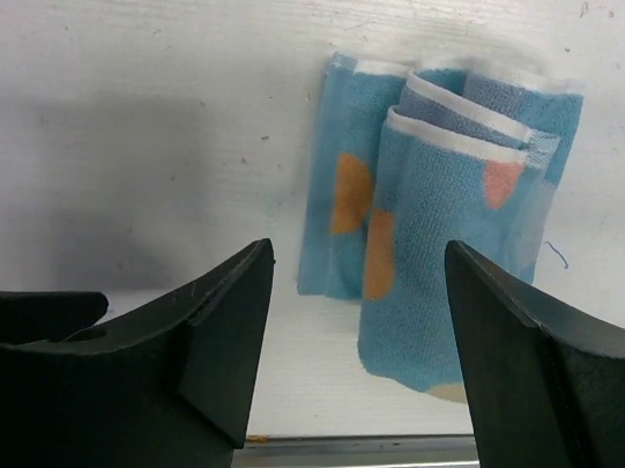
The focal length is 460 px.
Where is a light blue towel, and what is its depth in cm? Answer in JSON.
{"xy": [359, 91], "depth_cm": 21.5}
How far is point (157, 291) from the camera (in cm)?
24.3
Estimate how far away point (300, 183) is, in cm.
23.4
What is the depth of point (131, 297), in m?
0.24
